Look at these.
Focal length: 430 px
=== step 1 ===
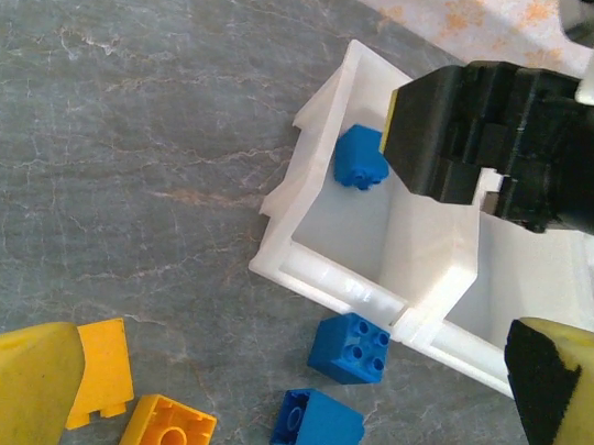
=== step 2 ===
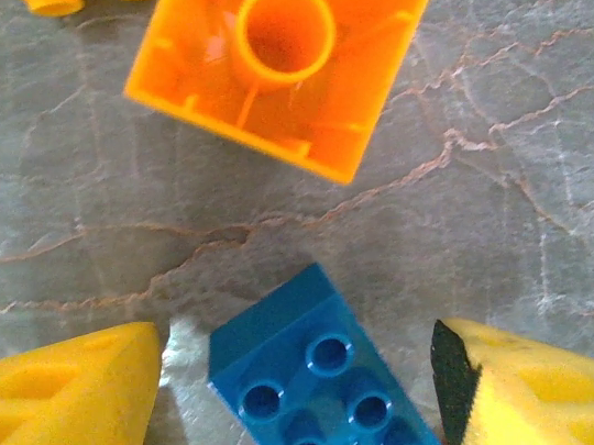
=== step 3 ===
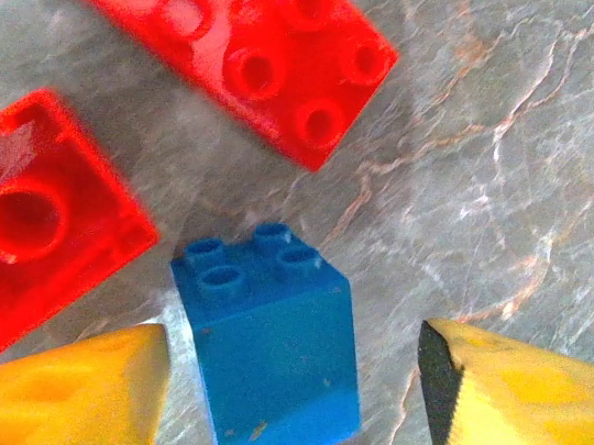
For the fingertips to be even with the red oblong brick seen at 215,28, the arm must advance 1.0 centimeters.
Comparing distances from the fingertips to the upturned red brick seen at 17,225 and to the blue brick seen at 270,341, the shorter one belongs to the blue brick.
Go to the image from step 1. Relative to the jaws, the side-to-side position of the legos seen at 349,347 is 3.5 centimeters right.
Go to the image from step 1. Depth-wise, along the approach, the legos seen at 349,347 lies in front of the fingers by 12.0 centimeters.
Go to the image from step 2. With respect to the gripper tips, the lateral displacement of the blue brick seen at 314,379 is 0.5 centimeters right.
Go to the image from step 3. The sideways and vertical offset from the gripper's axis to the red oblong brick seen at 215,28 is 1.4 centimeters left and 6.3 centimeters up.
